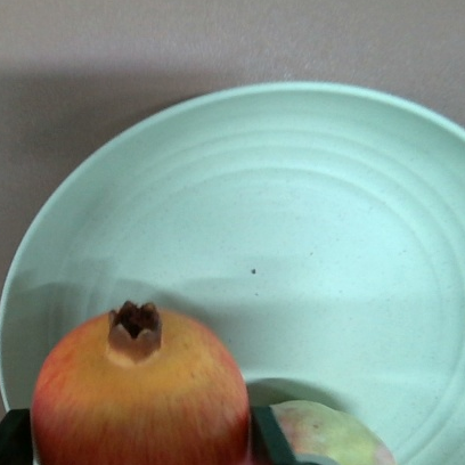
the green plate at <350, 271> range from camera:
7.3 inches
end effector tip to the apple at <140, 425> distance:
2.1 inches
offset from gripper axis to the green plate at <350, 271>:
Right by 3.4 inches, up by 2.1 inches
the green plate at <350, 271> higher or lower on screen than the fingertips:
Higher
